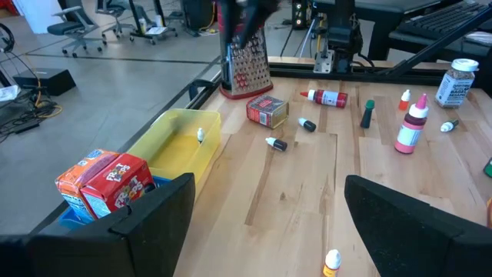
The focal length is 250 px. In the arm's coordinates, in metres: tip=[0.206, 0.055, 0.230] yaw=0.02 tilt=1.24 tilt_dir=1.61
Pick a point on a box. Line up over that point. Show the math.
Box: at (121, 181)
Spot straight below the gripper: below the picture
Gap right in the picture ~ -0.176 m
Gap up in the picture ~ 0.133 m
Picture right, in the arm's axes = (cos(yaw), sin(yaw)) = (cos(0.02), sin(0.02)) = (1.000, 0.020)
Picture up, in the arm's axes = (-sin(yaw), cos(yaw)) = (-0.020, 1.000)
Move = gap right * picture right + gap up * picture up = -0.176 * (1.000, 0.020) + 0.133 * (-0.020, 1.000) = (-0.179, 0.129) m
Goal = tip + move = (0.206, 0.055) + (-0.179, 0.129) = (0.027, 0.184) m
Length of the move = sqrt((-0.179)**2 + 0.129**2) = 0.221 m
Already lined up (within 0.02 m)? 0.221 >= 0.02, so no
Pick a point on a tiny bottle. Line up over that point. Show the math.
Tiny bottle: at (416, 118)
Spot straight below the gripper: below the picture
Gap right in the picture ~ 0.243 m
Gap up in the picture ~ 0.251 m
Picture right, in the arm's axes = (cos(yaw), sin(yaw)) = (cos(0.02), sin(0.02)) = (1.000, 0.020)
Picture up, in the arm's axes = (-sin(yaw), cos(yaw)) = (-0.020, 1.000)
Move = gap right * picture right + gap up * picture up = 0.243 * (1.000, 0.020) + 0.251 * (-0.020, 1.000) = (0.238, 0.256) m
Goal = tip + move = (0.206, 0.055) + (0.238, 0.256) = (0.444, 0.311) m
Length of the move = sqrt(0.238**2 + 0.256**2) = 0.350 m
Already lined up (within 0.02 m)? 0.350 >= 0.02, so no
